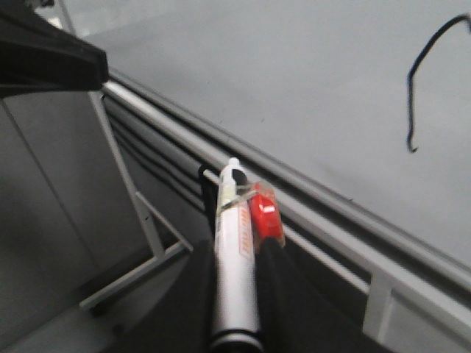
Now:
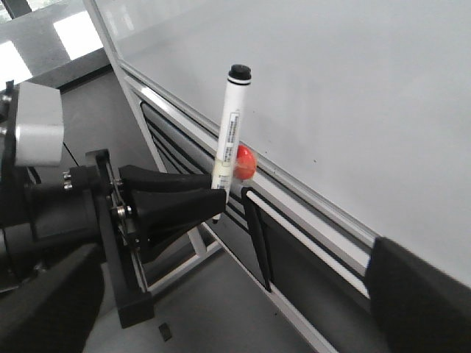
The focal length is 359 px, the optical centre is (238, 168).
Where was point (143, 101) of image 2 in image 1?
[104, 95]
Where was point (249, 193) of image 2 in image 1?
[205, 171]
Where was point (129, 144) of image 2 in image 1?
[89, 138]
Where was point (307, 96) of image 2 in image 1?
[255, 57]
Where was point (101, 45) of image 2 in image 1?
hidden
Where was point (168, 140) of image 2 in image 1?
[129, 130]
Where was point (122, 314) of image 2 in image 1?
moved
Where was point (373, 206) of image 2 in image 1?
[310, 155]
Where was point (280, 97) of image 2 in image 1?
[232, 62]
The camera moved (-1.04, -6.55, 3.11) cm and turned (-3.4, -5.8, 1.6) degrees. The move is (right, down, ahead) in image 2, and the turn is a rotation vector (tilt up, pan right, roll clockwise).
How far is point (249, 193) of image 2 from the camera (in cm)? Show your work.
Match in image 1: (205, 171)
Lens distortion: small
With the camera's turn undone = (205, 171) rotated by (3.4, 5.8, -1.6) degrees = (241, 150)
Shift in y = 150 − 193 = -43 px
Pixels from centre = 150 − 168 = -18 px
Depth = (focal length × move down − pixels from centre × move ahead) / shift = (359 × (-6.55) − (-18) × 3.11) / (-43) = (-2351.45 − (-55.98)) / (-43) = -2295.47 / (-43) = 53.4 cm
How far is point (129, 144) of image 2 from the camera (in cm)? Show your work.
Match in image 1: (89, 138)
Lens distortion: small
With the camera's turn undone = (89, 138) rotated by (3.4, 5.8, -1.6) degrees = (128, 121)
Shift in y = 121 − 144 = -23 px
Pixels from centre = 121 − 168 = -47 px
Depth = (focal length × move down − pixels from centre × move ahead) / shift = (359 × (-6.55) − (-47) × 3.11) / (-23) = (-2351.45 − (-146.17)) / (-23) = -2205.28 / (-23) = 95.9 cm
